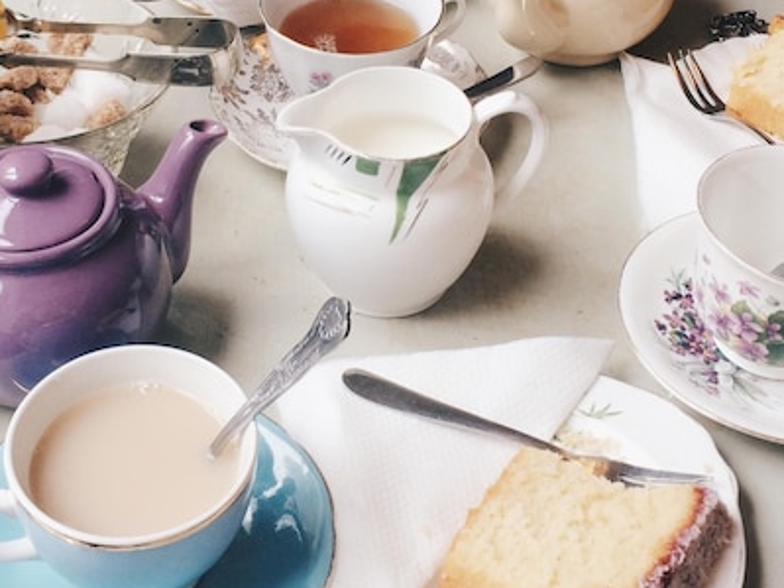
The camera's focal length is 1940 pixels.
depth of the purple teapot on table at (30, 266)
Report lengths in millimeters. 731mm.
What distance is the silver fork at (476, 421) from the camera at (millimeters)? 750mm.
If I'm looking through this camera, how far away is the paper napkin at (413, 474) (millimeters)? 742mm.
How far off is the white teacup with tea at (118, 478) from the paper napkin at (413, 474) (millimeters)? 121mm.
